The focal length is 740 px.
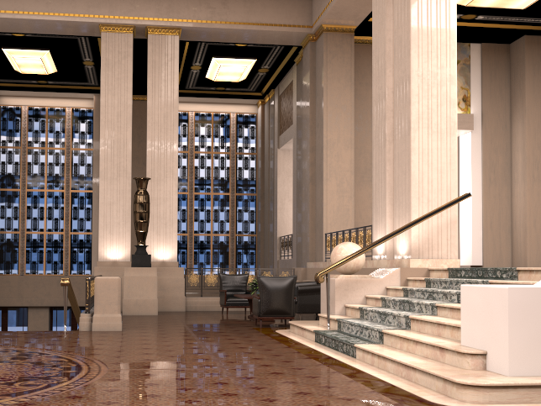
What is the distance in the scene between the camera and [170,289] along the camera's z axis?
1601 cm

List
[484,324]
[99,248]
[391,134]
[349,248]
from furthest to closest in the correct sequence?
[99,248] > [391,134] > [349,248] > [484,324]

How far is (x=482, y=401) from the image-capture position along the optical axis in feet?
17.1

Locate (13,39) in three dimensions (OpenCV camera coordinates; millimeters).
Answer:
(-6285, -3993, 17989)

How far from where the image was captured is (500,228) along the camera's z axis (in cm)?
1781

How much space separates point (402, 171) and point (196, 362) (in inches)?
198

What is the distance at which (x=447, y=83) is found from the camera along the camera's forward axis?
10.9 m

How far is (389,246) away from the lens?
11.6m

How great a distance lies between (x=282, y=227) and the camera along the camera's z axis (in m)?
21.7

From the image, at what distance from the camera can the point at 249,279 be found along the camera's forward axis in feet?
55.0

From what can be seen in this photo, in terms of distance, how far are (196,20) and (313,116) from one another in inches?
135

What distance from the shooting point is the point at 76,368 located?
681cm

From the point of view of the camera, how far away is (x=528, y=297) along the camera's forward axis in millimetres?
5622

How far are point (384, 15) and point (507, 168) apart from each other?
24.3 feet

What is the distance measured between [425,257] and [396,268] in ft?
1.46

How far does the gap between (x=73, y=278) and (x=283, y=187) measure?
692 cm

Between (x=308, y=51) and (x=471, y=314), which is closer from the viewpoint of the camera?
(x=471, y=314)

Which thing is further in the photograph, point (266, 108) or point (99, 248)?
point (266, 108)

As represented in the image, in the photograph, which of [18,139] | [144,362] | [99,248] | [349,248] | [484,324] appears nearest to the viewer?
[484,324]

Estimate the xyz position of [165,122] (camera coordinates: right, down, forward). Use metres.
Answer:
(-2.35, -1.80, 16.60)

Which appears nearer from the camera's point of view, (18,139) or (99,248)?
(99,248)

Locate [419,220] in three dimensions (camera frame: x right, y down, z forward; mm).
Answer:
(1978, 240, 9959)

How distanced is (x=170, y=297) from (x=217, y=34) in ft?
20.2
